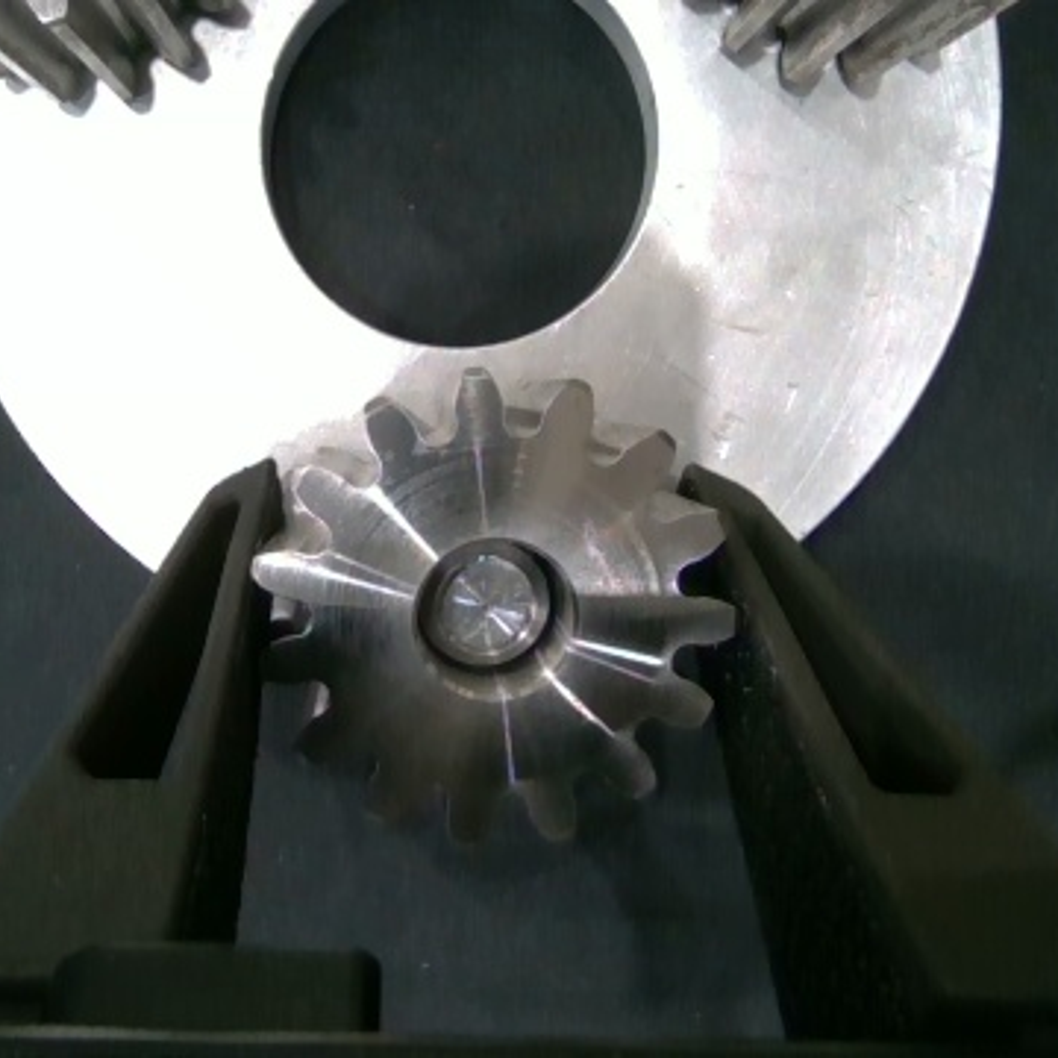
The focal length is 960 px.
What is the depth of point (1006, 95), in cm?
12.7
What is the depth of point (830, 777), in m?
0.079
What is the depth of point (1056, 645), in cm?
13.9
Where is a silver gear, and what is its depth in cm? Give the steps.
Position in the image: (471, 562)
Edges: (463, 378), (523, 800)
Size in the image = √((523 − 463)² + (800 − 378)²) = 426 px
Actual size ≈ 4.4 cm
Distance from the camera = focal length × actual size / size in the image = 960 × 4.4 / 426 = 9.9 cm
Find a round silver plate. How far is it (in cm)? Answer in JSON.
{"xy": [177, 362], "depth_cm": 12.5}
